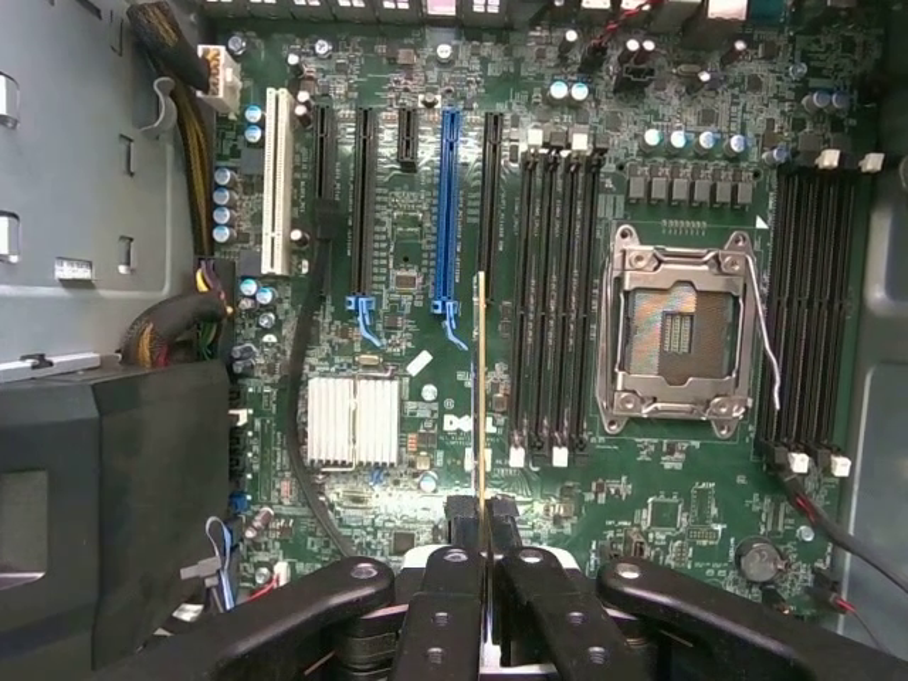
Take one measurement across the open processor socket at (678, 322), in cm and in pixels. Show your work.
Actual size ≈ 8.3 cm
Endpoints: (674, 418), (682, 249)
Apparent size = √((682 − 674)² + (418 − 249)²) = 169 px
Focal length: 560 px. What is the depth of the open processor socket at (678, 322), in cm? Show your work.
Depth = focal length × actual size / apparent size = 560 × 8.3 / 169 = 27.5 cm
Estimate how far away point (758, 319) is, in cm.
27.4
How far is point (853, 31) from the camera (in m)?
0.267
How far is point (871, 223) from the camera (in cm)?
27.3
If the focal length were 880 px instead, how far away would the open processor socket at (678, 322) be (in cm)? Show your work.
Depth = focal length × actual size / apparent size = 880 × 8.3 / 169 = 43.2 cm
